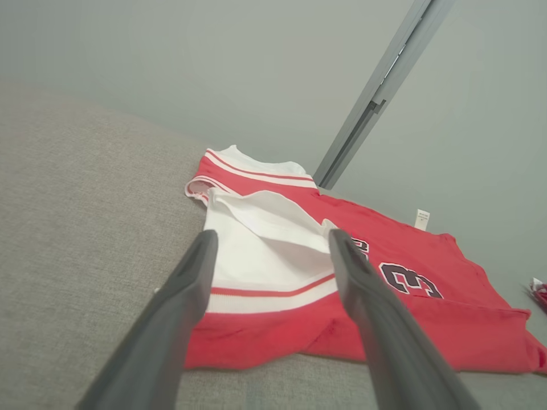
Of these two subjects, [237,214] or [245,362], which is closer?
[245,362]

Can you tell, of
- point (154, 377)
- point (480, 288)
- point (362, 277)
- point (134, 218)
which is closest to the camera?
point (154, 377)

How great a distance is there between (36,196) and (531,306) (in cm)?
62.3

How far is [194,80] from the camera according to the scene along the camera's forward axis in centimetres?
61.9

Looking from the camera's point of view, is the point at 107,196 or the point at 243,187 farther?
the point at 243,187

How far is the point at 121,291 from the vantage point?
0.163m

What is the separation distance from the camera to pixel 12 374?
114 millimetres

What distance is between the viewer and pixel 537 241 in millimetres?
857

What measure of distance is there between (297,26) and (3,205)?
0.576 metres

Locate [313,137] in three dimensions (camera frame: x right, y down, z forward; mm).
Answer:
(100, -166, 691)

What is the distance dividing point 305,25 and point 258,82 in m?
0.145

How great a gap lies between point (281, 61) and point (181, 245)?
52.4cm

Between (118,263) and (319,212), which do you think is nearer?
(118,263)

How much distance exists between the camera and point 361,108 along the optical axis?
65.6cm

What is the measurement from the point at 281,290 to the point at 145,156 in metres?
0.207

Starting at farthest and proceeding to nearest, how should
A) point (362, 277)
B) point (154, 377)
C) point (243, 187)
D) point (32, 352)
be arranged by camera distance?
point (243, 187)
point (32, 352)
point (362, 277)
point (154, 377)

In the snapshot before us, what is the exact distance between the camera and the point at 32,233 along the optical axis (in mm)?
170

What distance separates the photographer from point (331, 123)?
0.672m

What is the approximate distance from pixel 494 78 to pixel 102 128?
2.568ft

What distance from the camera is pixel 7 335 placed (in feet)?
0.409

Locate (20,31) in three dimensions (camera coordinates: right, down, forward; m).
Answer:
(-0.517, -0.357, 0.557)

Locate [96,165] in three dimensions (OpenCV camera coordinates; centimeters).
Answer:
(-15.6, -3.5, 24.7)

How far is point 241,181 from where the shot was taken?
300 millimetres
